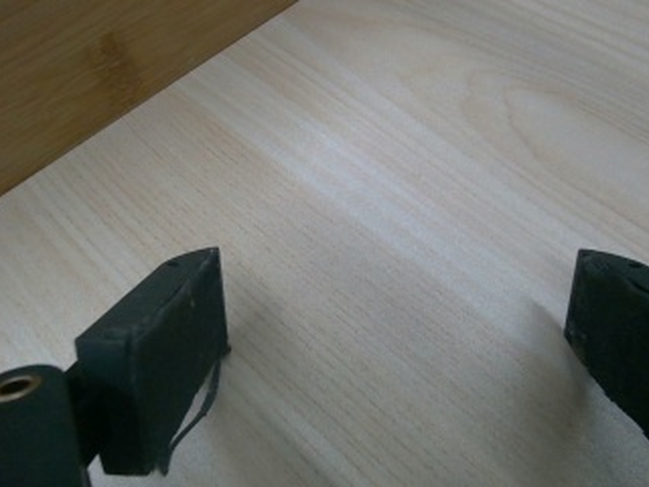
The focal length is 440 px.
> From the camera, how far is the spot at (443,396) (meters)?
About 0.102 m
> Estimate the distance that separates the spot at (368,352) and the spot at (443,396). Measure in meters.
About 0.021 m
> Okay, the spot at (368,352) versus the spot at (349,76): which one's closer to the camera?
The spot at (368,352)
> From the camera's point of view, which is nearer: the spot at (386,203) or the spot at (311,435)?
The spot at (311,435)
> Tell me the distance between the camera and the spot at (534,226). Measure in meters.
About 0.120 m
> For this image, determine the depth of the spot at (631,244). Measure in meters.
About 0.113 m
